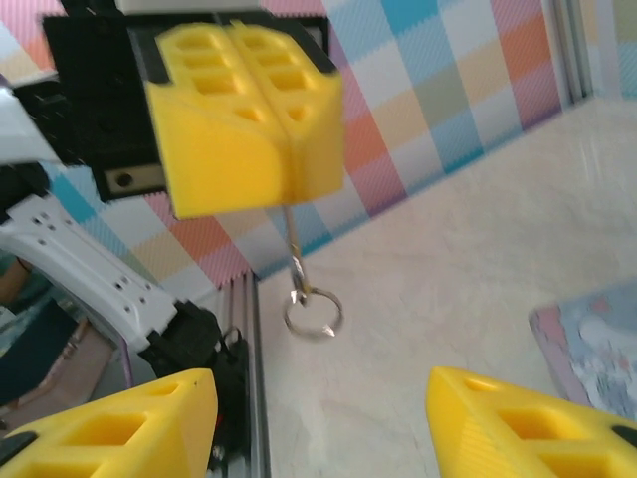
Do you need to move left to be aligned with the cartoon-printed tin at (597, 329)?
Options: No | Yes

No

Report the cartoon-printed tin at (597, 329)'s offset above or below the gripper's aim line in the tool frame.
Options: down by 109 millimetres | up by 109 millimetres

down by 109 millimetres

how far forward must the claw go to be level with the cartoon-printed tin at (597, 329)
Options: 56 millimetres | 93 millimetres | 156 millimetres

156 millimetres

